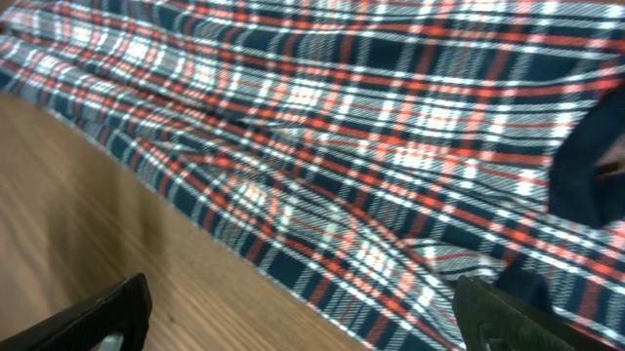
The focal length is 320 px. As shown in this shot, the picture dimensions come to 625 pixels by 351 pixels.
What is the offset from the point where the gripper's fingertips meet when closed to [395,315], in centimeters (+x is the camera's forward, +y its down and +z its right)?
(8.1, 4.4, 4.8)

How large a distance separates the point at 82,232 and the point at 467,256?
0.335 meters

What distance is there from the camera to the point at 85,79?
0.946 feet

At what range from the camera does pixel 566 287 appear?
0.159 meters

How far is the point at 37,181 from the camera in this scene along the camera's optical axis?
34.0 cm

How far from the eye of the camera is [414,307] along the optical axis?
6.66 inches

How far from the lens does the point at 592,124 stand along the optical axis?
144mm

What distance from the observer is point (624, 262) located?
0.154m

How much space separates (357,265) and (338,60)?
13.2 centimetres

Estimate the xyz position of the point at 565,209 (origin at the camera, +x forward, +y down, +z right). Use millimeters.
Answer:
(146, 16, 119)

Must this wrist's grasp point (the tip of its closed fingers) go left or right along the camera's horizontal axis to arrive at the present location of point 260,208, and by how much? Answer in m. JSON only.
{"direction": "left", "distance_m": 0.032}

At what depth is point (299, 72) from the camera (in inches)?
8.80

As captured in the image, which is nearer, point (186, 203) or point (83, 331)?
point (83, 331)

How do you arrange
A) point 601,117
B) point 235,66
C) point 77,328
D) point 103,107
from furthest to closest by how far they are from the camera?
point 103,107 → point 235,66 → point 601,117 → point 77,328

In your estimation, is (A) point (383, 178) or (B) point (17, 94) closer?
(A) point (383, 178)

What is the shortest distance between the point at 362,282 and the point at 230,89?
16.9 cm

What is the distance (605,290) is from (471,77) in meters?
0.129

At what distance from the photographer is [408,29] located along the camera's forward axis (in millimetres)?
190

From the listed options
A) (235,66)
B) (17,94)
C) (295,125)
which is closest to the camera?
(295,125)

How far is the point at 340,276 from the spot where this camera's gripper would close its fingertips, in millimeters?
97

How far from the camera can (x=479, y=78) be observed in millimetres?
184

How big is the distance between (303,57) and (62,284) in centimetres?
31.5

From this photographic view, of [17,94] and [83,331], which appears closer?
[83,331]

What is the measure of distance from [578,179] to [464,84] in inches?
3.07

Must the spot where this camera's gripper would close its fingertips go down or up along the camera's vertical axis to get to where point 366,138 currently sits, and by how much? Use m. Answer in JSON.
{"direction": "up", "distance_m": 0.057}

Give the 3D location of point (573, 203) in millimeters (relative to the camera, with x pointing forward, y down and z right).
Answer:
(143, 13, 120)

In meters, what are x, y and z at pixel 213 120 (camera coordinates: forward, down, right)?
(0.255, -0.044, -0.078)
